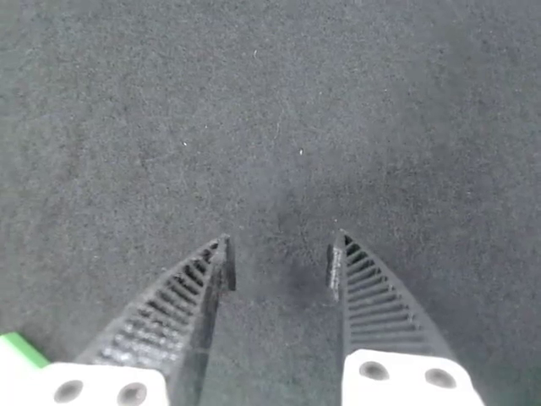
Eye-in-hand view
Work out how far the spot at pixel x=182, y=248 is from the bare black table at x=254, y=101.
Roughly 2.7 inches.

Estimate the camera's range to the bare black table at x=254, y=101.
Roughly 6.5 inches.

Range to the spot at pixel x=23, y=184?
Roughly 6.3 inches.

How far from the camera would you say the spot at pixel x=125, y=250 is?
Roughly 6.2 inches.

